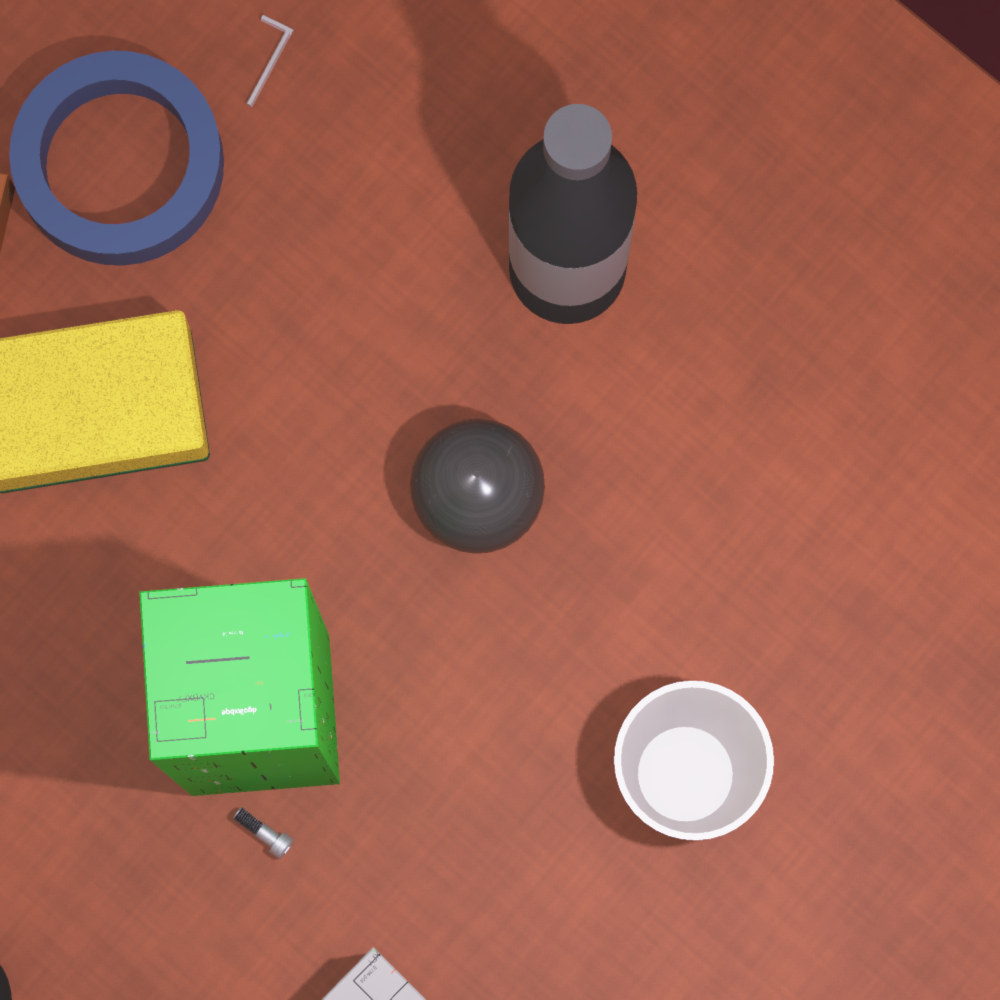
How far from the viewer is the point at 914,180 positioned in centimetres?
162.5

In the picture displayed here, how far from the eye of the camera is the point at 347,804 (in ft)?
5.148

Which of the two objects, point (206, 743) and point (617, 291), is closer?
point (206, 743)

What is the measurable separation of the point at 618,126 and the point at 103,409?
303 mm

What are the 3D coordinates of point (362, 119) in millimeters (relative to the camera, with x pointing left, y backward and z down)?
(71, -1631, -196)

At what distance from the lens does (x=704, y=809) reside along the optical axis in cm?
156.4

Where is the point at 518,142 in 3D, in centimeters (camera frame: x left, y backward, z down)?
(-1.0, -162.8, -18.4)

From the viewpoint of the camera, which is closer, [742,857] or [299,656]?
[299,656]

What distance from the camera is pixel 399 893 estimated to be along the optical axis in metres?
1.561

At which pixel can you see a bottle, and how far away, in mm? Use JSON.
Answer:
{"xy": [571, 218], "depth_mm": 1449}

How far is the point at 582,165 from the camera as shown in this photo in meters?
1.387

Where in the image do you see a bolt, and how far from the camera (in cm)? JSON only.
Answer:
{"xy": [265, 833], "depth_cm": 155.7}

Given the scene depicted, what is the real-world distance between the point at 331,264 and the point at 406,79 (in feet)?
0.346

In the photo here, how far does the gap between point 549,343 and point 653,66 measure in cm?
15.6

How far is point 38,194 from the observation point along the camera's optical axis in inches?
62.96

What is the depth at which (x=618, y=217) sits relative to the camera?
4.809 feet

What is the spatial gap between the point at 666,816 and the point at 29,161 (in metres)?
0.460

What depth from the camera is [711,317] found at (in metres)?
1.612

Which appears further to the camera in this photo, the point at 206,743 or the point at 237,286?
the point at 237,286
